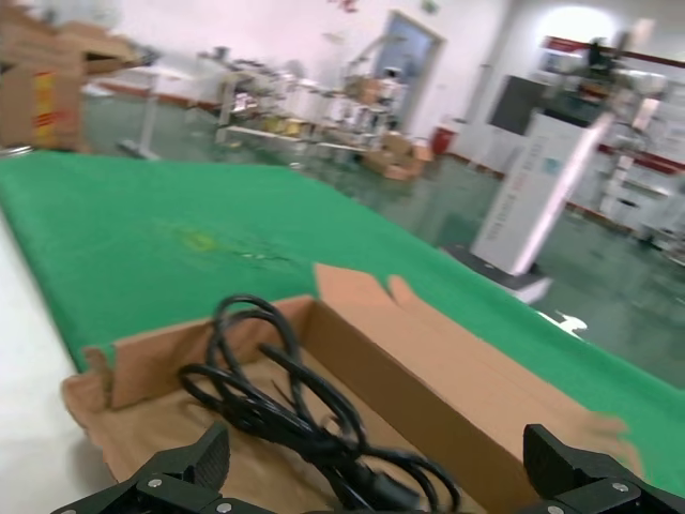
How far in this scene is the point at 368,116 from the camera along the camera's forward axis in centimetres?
525.5

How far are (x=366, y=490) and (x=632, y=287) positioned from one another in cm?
431.6

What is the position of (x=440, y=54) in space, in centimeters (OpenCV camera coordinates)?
(135.5, -291.2, 590.6)

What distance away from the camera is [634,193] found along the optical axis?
5.262 m

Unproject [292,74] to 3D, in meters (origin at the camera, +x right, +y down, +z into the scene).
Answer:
(-0.606, -2.153, 4.859)

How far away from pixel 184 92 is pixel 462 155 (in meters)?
4.242

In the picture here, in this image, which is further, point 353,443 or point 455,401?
point 455,401

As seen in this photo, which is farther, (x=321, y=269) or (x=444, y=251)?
(x=444, y=251)

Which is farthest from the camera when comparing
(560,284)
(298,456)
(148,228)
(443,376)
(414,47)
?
(414,47)

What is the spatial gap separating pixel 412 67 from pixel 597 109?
422.0 centimetres

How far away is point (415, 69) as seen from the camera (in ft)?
19.197

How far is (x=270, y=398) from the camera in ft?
0.877

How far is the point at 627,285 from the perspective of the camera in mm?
3742

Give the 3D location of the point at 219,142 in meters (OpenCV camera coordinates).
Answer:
(-1.261, -1.178, 4.226)

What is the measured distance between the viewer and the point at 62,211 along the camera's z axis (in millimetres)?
479

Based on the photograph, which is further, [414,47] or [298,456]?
[414,47]

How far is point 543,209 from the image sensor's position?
2.159 m

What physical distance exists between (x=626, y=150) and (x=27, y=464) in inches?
105.36

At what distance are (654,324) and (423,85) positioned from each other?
173.30 inches

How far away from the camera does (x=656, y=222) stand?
511.5cm

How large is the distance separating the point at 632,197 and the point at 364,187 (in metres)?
3.640

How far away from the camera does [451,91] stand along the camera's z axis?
6304mm

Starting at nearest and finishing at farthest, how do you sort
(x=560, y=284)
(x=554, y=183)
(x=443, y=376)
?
(x=443, y=376) → (x=554, y=183) → (x=560, y=284)
